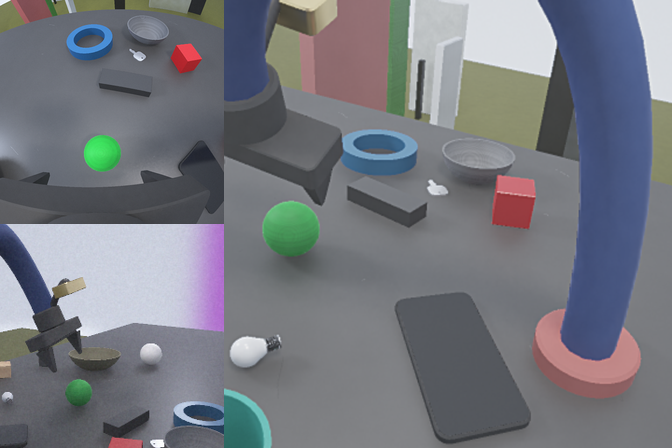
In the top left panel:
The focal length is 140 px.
Prompt: Does the key at pixel 138,55 sit on the left-hand side of the gripper in this picture? Reply YES or NO.
Response: NO

Prompt: Exercise: find the lateral displacement from the fingertips to the ball at pixel 102,153. Report lengths in cm. No need to be exact.
Response: Best guess: 1 cm right.

Prompt: Should the arm shift up or down, in the image from its camera, to be aimed at the roll of tape at pixel 92,51?
Response: Looks like up.

